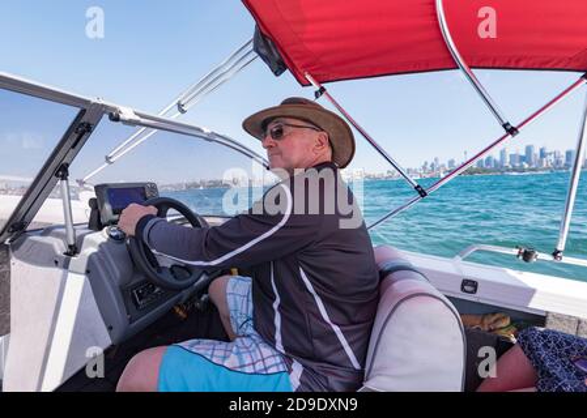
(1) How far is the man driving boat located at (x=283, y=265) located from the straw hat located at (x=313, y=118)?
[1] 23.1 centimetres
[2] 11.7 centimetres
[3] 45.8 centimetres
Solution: [3] 45.8 centimetres
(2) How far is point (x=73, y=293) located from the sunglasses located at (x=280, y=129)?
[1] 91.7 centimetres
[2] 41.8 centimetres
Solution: [1] 91.7 centimetres
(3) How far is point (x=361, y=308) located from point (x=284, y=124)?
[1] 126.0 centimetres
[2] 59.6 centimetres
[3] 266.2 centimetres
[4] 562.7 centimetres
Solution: [2] 59.6 centimetres
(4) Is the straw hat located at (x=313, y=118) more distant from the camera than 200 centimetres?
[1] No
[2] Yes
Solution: [1] No
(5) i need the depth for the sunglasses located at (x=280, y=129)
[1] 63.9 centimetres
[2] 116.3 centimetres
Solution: [2] 116.3 centimetres
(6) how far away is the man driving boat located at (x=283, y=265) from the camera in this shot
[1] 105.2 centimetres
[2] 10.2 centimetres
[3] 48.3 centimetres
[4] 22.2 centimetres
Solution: [1] 105.2 centimetres
